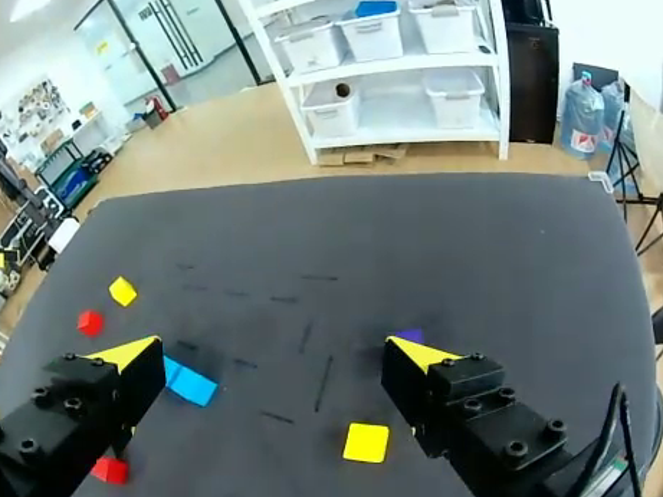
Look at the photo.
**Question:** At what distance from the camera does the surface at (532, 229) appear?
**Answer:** 30.4 centimeters

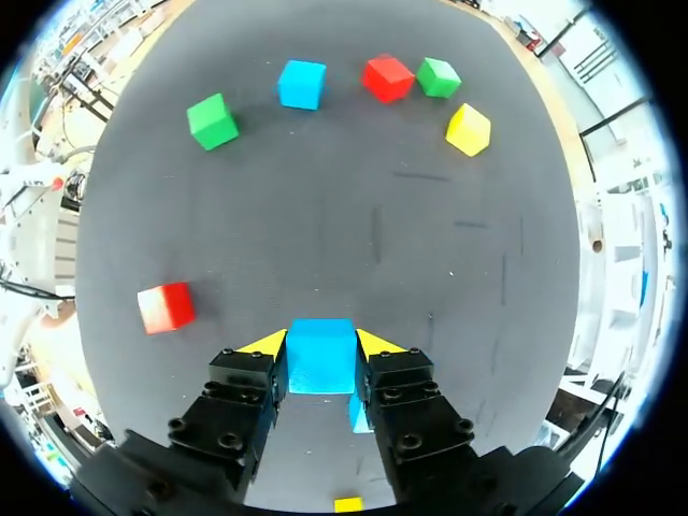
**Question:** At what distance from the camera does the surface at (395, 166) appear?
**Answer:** 15.8 centimeters

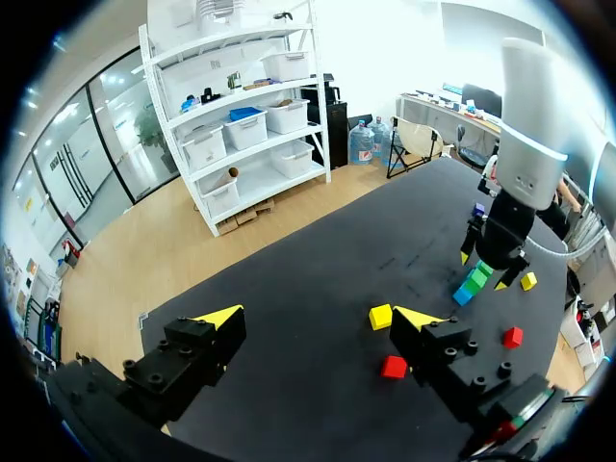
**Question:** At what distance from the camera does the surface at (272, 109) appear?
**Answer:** 120.5 centimeters

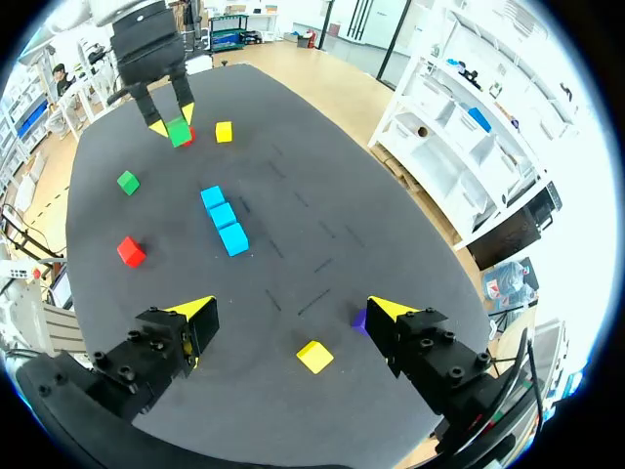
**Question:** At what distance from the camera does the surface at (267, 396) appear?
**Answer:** 19.6 centimeters

